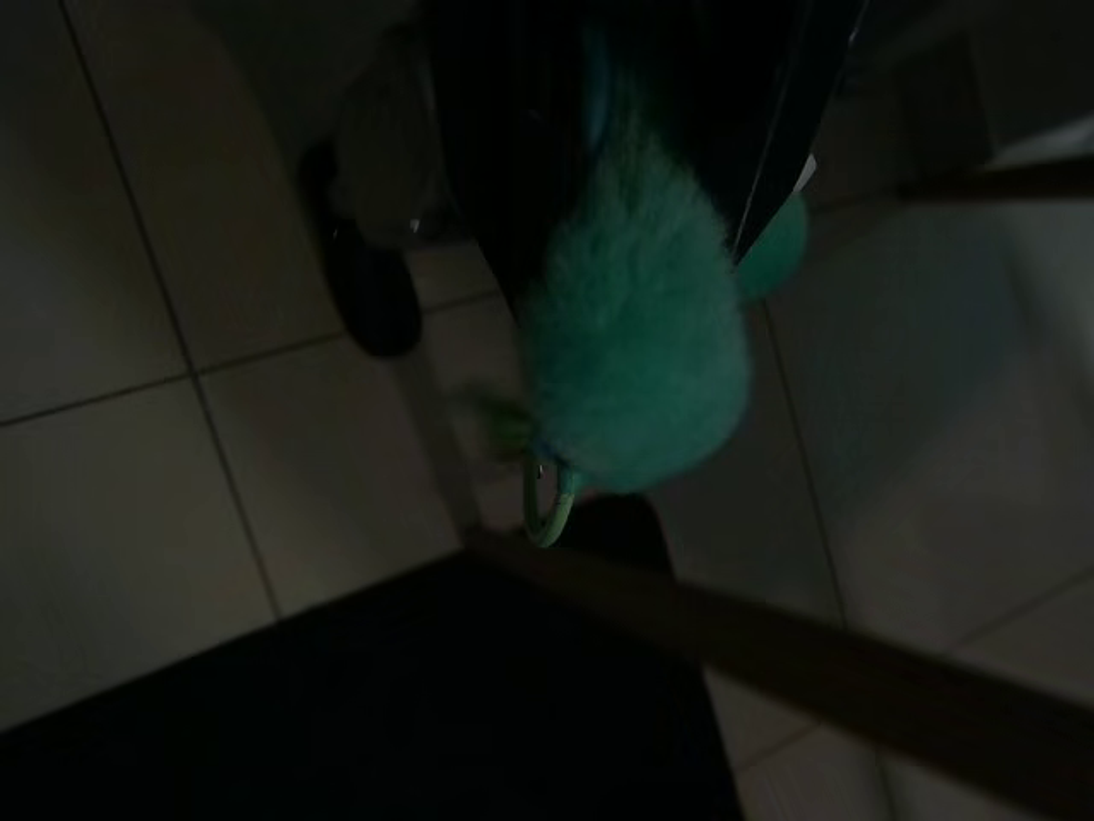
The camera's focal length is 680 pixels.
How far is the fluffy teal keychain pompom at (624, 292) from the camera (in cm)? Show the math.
Physical size ≈ 3.8 cm
Edge pixels: (603, 158), (656, 482)
Size in pixels = √((656 - 603)² + (482 - 158)²) = 328 px
Depth = focal length × physical size / size in pixels = 680 × 3.8 / 328 = 7.9 cm
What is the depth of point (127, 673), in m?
0.564
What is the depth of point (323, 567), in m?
0.611
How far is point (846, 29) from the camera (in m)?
0.064
